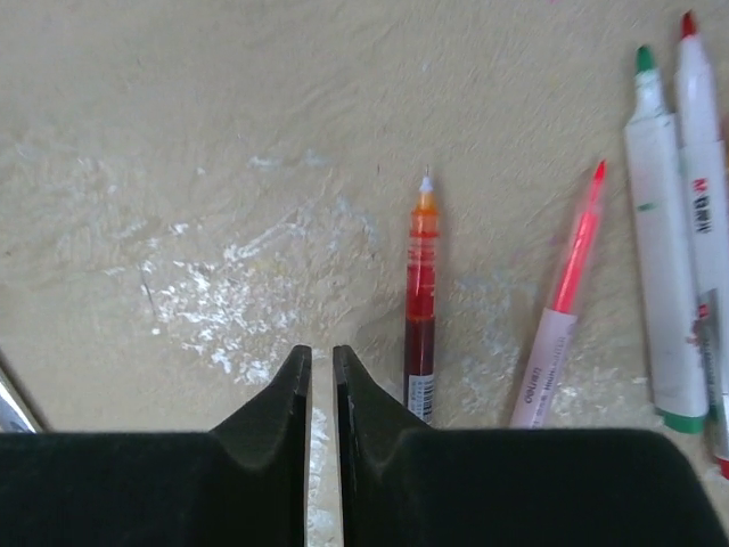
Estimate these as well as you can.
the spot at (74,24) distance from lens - 7 in
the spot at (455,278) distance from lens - 6 in
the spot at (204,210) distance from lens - 7 in
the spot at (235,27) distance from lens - 6 in
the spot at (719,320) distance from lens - 6 in
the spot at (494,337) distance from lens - 6 in
